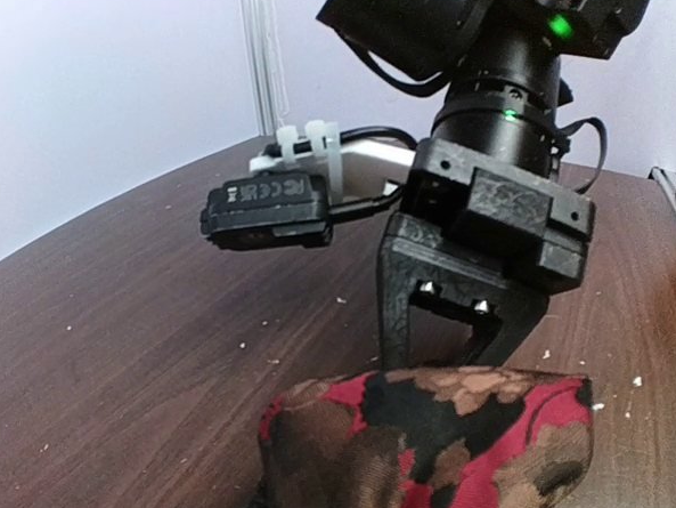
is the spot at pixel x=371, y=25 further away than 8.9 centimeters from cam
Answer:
yes
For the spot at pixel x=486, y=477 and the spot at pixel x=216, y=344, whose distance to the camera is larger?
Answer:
the spot at pixel x=216, y=344
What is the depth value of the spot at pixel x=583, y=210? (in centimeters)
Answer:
approximately 10.4 centimeters
